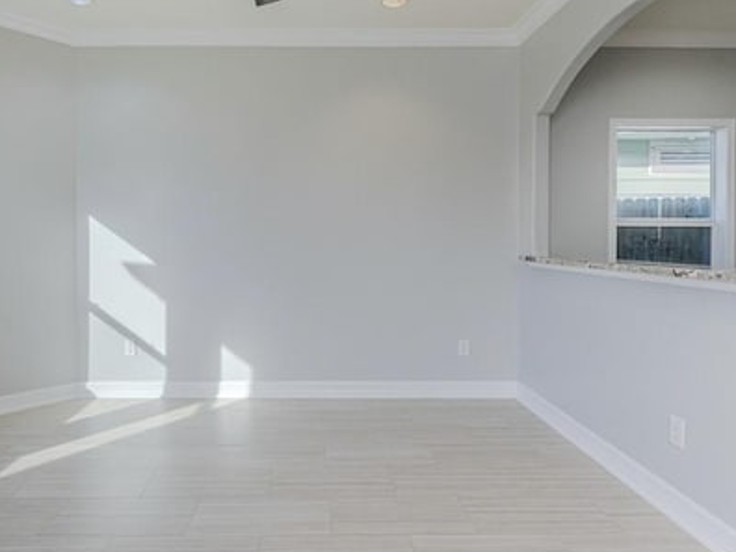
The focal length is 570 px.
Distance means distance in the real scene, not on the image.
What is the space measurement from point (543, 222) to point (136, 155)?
3033 millimetres

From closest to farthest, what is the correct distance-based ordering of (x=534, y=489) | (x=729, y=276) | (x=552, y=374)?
(x=729, y=276) → (x=534, y=489) → (x=552, y=374)

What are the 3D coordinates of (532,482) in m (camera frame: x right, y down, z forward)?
(0.82, 1.03, 2.86)

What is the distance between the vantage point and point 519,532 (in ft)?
7.77

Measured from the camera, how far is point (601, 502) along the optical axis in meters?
2.63

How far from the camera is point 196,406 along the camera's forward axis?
4097 mm

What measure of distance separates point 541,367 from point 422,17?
2543 mm

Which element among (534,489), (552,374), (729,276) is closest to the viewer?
(729,276)

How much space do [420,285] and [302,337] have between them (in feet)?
3.23

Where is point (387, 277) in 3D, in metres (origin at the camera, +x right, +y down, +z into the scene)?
(0.15, 0.01, 4.31)

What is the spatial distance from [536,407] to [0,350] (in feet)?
12.2

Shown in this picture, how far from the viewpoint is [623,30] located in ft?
13.9

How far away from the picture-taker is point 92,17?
12.6 feet

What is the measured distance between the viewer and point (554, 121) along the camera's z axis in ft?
14.3

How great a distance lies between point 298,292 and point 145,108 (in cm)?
178

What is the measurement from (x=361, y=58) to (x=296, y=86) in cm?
53

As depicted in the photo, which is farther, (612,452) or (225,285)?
(225,285)

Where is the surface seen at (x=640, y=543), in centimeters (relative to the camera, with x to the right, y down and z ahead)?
(109, 107, 229)

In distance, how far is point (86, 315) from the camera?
4.27 meters

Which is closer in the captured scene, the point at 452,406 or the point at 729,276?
the point at 729,276

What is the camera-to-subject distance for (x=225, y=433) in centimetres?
353

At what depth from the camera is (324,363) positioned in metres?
4.32

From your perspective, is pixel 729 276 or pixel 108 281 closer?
pixel 729 276
